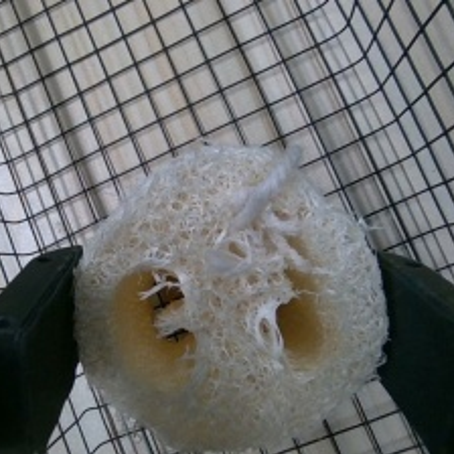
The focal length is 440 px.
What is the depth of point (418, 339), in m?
0.073
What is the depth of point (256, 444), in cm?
7.5
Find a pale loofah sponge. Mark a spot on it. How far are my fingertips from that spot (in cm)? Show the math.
Where the fingertips would meet: at (212, 268), depth ~ 11.2 cm
Pale loofah sponge: at (230, 329), depth ~ 7.2 cm
Ahead = object depth - fingertip depth = 7.2 - 11.2 = -4.0 cm
Right of the fingertips ~ 0.0 cm
Down from the fingertips ~ 0.8 cm
Total distance = sqrt(ahead**2 + right**2 + down**2) = sqrt((-4.0)**2 + 0.0**2 + 0.8**2) = 4.1 cm
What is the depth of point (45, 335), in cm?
7.1
